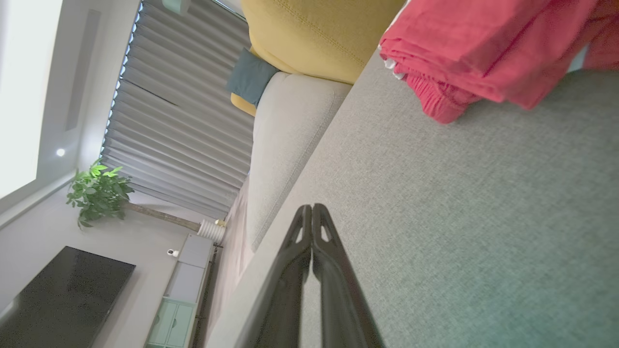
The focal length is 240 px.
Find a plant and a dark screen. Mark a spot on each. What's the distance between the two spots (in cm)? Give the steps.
Plant: pixel (96, 193), depth ≈ 290.6 cm
Dark screen: pixel (58, 295), depth ≈ 207.2 cm
Difference across the image ≈ 100.0 cm
Depth difference = 290.6 − 207.2 = 83.4 cm
Total distance = √(difference across the image² + depth difference²) = √(100.0² + 83.4²) = 130.2 cm
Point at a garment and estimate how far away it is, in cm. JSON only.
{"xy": [483, 52], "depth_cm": 10.1}
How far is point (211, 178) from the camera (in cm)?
392.4
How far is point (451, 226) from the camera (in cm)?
14.0
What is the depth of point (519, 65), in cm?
9.7
